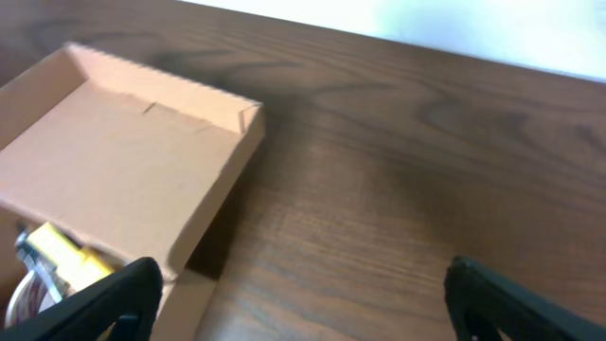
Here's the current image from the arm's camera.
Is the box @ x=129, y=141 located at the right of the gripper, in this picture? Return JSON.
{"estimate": false}
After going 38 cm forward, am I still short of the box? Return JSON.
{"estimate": false}
